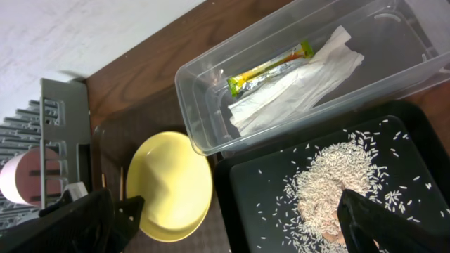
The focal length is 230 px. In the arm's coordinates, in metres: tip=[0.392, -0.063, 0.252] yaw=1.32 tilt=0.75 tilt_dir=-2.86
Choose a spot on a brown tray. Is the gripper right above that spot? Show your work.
Brown tray: at (153, 117)
Where the gripper would land: (301, 183)
Gap right in the picture ~ -0.275 m
Gap up in the picture ~ 0.124 m
Picture right, in the arm's axes = (cos(yaw), sin(yaw)) = (cos(1.32), sin(1.32)) = (0.248, 0.969)
Picture up, in the arm's axes = (-sin(yaw), cos(yaw)) = (-0.969, 0.248)
Move = gap right * picture right + gap up * picture up = -0.275 * (0.248, 0.969) + 0.124 * (-0.969, 0.248) = (-0.188, -0.236) m
New position = tip + move = (0.392, -0.063) + (-0.188, -0.236) = (0.204, -0.299) m
Distance to move = sqrt((-0.188)**2 + (-0.236)**2) = 0.302 m
Lined up (within 0.02 m)? 0.302 >= 0.02, so no
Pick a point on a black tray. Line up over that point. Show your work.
Black tray: at (246, 189)
Where the gripper would land: (301, 183)
Gap right in the picture ~ -0.084 m
Gap up in the picture ~ -0.010 m
Picture right, in the arm's axes = (cos(yaw), sin(yaw)) = (cos(1.32), sin(1.32)) = (0.248, 0.969)
Picture up, in the arm's axes = (-sin(yaw), cos(yaw)) = (-0.969, 0.248)
Move = gap right * picture right + gap up * picture up = -0.084 * (0.248, 0.969) + (-0.010) * (-0.969, 0.248) = (-0.011, -0.084) m
New position = tip + move = (0.392, -0.063) + (-0.011, -0.084) = (0.381, -0.147) m
Distance to move = sqrt((-0.011)**2 + (-0.084)**2) = 0.085 m
Lined up before moving (within 0.02 m)? 0.085 >= 0.02, so no
